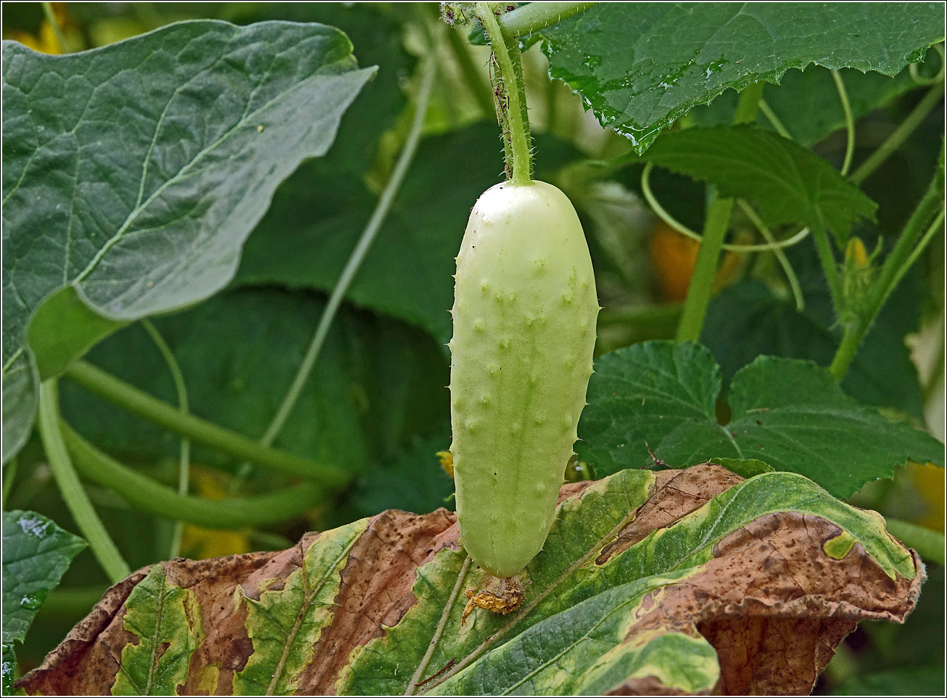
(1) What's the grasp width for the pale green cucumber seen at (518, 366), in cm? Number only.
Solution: 3
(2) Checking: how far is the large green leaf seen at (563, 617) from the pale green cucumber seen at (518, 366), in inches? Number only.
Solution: 3
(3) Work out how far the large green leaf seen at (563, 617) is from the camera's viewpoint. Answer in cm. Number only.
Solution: 35
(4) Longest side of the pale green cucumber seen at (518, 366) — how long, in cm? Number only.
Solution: 10
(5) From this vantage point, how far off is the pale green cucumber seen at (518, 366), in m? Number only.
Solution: 0.34
